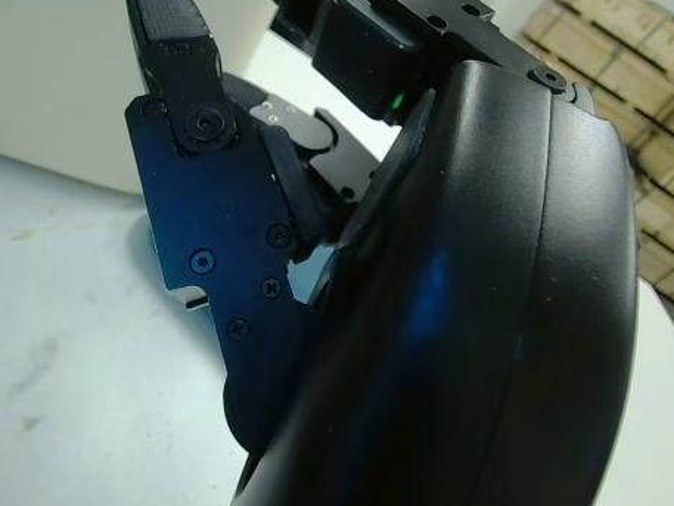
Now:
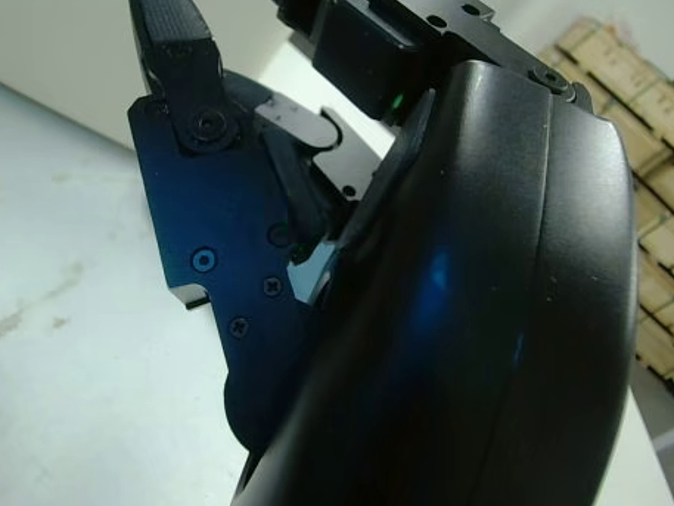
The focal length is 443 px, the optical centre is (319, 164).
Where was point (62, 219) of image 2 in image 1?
[26, 287]
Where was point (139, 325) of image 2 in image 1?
[132, 406]
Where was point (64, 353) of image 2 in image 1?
[40, 462]
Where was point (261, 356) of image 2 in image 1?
on the gripper
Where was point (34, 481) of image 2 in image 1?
out of view
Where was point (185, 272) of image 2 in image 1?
on the gripper
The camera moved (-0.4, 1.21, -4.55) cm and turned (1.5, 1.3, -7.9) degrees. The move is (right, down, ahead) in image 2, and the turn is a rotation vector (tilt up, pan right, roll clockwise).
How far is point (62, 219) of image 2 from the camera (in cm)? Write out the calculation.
Same point in image 1: (26, 287)
Lens distortion: small
Without the rotation = (26, 287) rotated by (-1.5, -1.3, 7.9) degrees = (-6, 258)
Disparity in x = -6 - 62 = -68 px
Pixels from centre = -6 - 319 = -325 px
Depth = (focal length * move right - pixels from centre * move ahead) / disparity = (443 * (-0.4) - (-325) * (-4.55)) / (-68) = (-177.2 - 1478.75) / (-68) = -1655.95 / (-68) = 24.4 cm
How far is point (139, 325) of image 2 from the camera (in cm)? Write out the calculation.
Same point in image 1: (132, 406)
Lens distortion: small
Without the rotation = (132, 406) rotated by (-1.5, -1.3, 7.9) degrees = (84, 394)
Disparity in y = 394 - 325 = 69 px
Pixels from centre = 394 - 164 = 230 px
Depth = (focal length * move down - pixels from centre * move ahead) / disparity = (443 * 1.21 - 230 * (-4.55)) / 69 = (536.03 - (-1046.5)) / 69 = 1582.53 / 69 = 22.9 cm
